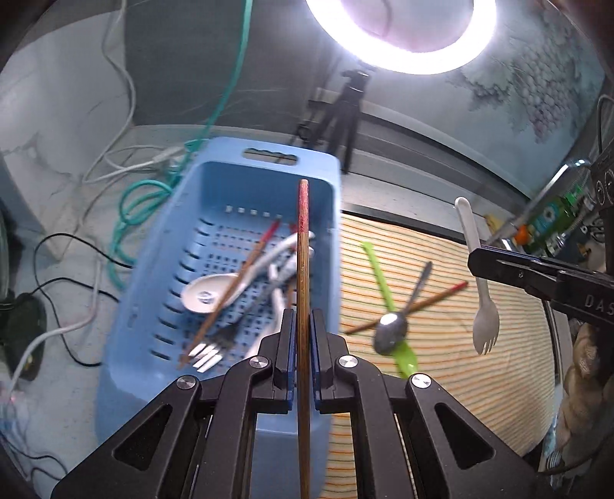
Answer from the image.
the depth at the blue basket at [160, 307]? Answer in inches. The camera is 8.2 in from the blue basket at [160, 307].
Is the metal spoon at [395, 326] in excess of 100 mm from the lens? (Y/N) Y.
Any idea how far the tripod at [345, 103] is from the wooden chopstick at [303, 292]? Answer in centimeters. Roughly 28.9 cm.
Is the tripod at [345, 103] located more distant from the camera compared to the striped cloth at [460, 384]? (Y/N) Y.
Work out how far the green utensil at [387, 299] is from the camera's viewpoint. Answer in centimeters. Its depth is about 25.9 cm.
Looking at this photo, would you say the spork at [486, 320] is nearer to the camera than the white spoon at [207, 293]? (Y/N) Y.
